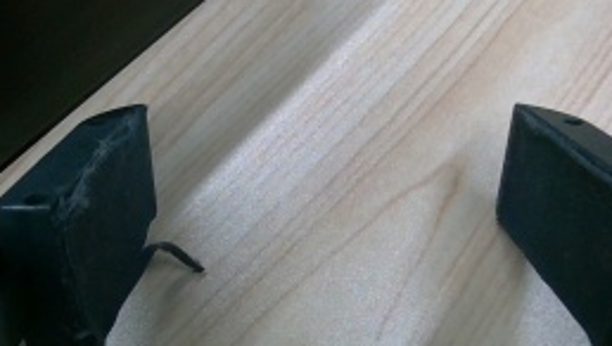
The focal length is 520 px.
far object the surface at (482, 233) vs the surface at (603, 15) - the surface at (603, 15)
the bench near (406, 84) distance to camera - 11.8 centimetres
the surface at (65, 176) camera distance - 6.9 centimetres
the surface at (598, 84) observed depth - 12.0 centimetres
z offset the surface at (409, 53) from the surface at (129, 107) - 3.1 centimetres
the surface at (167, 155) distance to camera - 10.8 centimetres
